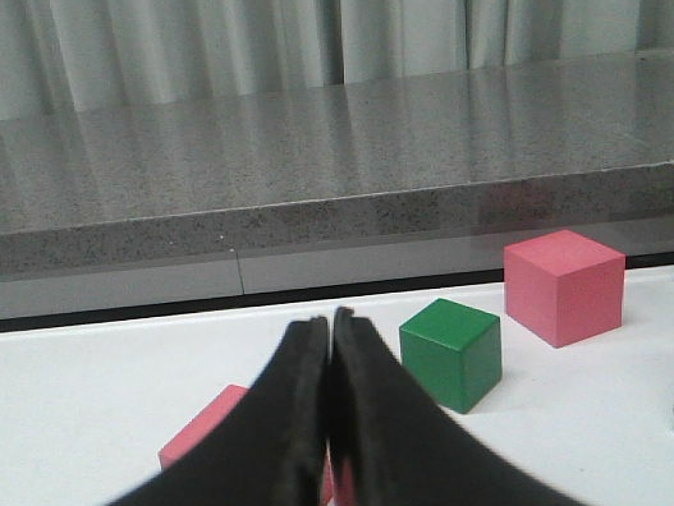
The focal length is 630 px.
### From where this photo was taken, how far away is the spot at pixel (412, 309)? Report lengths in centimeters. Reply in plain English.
The camera sees the spot at pixel (412, 309) at a depth of 54.1 centimeters.

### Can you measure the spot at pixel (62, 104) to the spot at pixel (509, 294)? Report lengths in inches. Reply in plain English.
The segment joining the spot at pixel (62, 104) and the spot at pixel (509, 294) has a length of 38.2 inches.

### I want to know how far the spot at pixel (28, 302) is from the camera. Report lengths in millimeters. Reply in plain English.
The estimated depth of the spot at pixel (28, 302) from the camera is 573 millimeters.

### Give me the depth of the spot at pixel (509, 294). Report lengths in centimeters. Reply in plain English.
The camera sees the spot at pixel (509, 294) at a depth of 50.6 centimeters.

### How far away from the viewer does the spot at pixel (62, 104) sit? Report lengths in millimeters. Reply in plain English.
The depth of the spot at pixel (62, 104) is 1157 millimeters.

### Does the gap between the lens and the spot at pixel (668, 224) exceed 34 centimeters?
Yes

